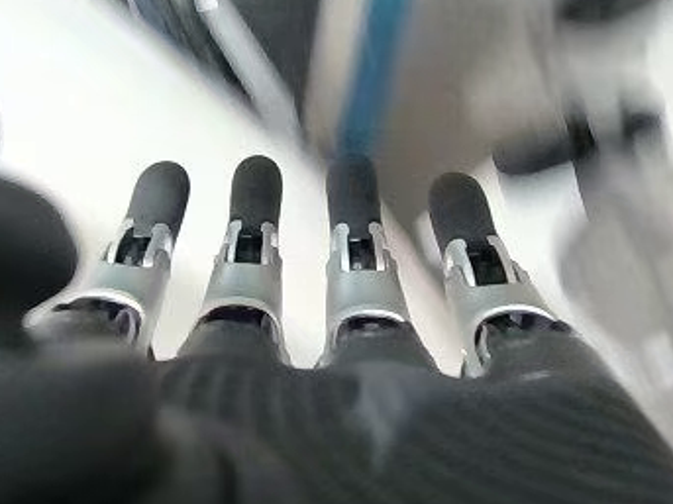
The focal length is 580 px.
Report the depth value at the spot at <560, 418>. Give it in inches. 2.7in
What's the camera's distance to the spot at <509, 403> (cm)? 6.9cm
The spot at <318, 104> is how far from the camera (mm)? 608mm
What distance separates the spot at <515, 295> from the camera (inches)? 3.9in
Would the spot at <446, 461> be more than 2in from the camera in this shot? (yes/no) Yes
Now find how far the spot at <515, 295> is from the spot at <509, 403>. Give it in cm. 3.4cm
